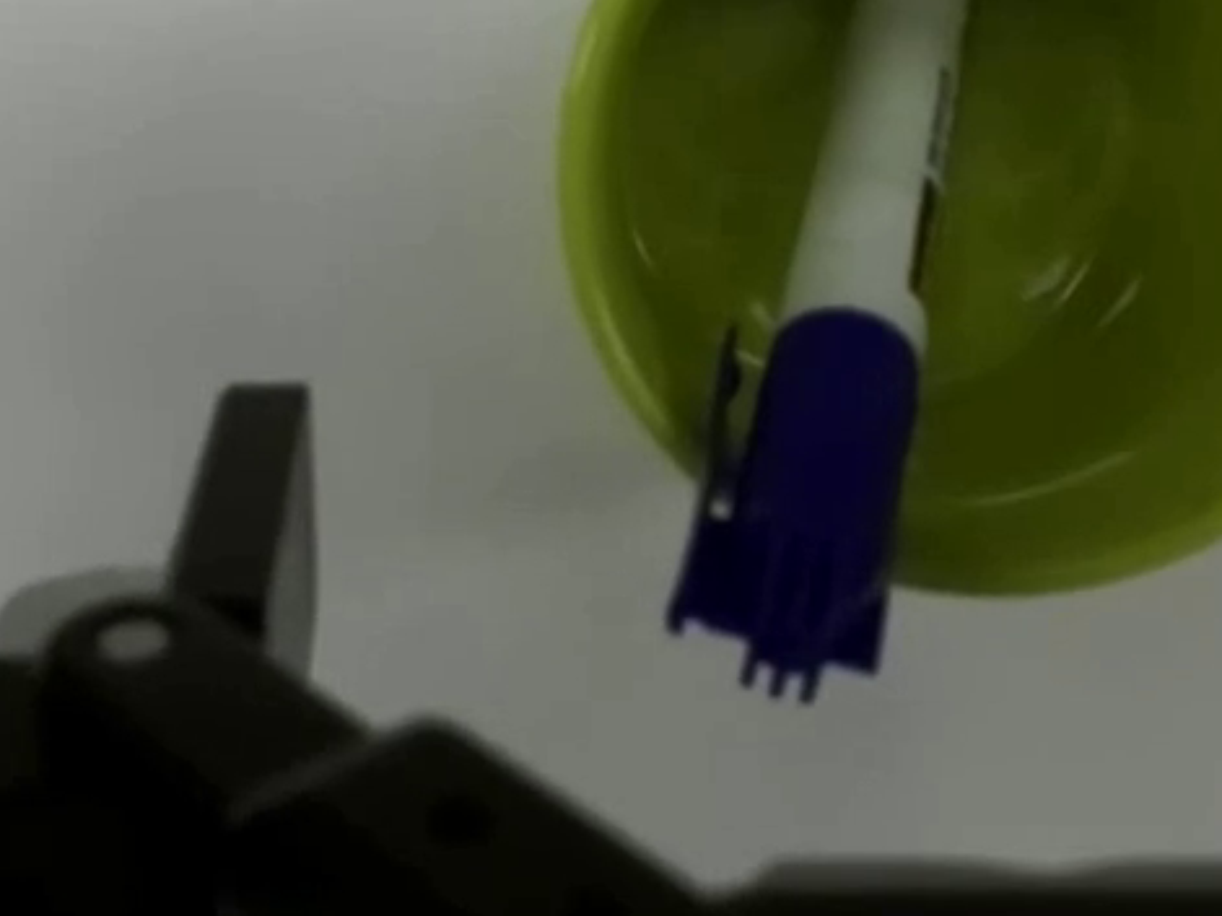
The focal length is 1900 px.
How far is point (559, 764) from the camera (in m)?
0.29
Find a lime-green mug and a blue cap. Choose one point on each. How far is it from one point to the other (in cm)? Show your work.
Lime-green mug: at (1186, 245), depth ≈ 24.4 cm
Blue cap: at (784, 582), depth ≈ 17.2 cm
Difference across the image ≈ 7.0 cm
Depth difference = 24.4 − 17.2 = 7.2 cm
Distance = √(difference across the image² + depth difference²) = √(7.0² + 7.2²) = 10.0 cm
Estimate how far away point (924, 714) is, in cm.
28.9
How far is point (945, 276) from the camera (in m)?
0.27
